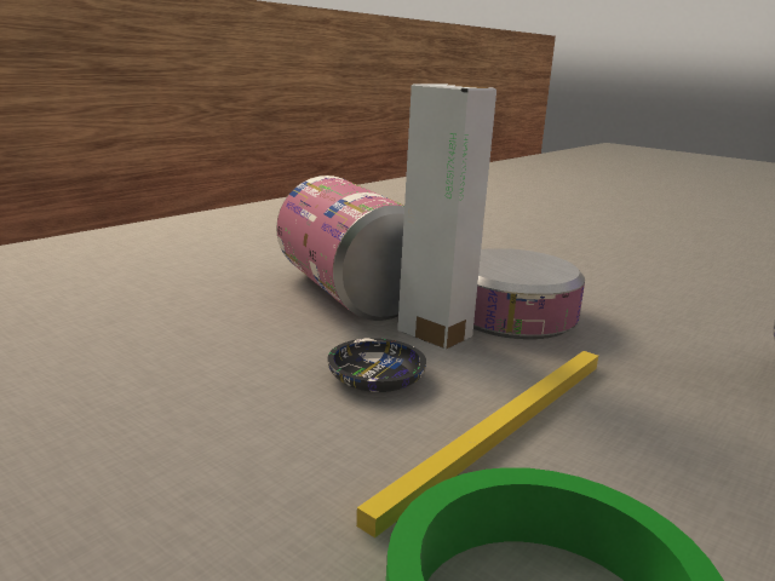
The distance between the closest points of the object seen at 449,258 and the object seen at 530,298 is 0.8cm.
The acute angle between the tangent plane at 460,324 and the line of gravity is 0 degrees.
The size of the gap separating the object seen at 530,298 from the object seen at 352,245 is 0.9cm.
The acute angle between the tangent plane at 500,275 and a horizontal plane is 1 degree.
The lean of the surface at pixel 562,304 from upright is 0 degrees.
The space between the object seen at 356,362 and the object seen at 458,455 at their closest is 4.5cm.
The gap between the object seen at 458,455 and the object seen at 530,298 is 3.2cm.
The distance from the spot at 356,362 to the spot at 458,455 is 10.3cm.
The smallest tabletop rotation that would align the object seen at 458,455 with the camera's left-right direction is 50 degrees.
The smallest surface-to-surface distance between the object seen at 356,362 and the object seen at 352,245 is 4.0cm.
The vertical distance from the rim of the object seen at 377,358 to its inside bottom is 0.8cm.
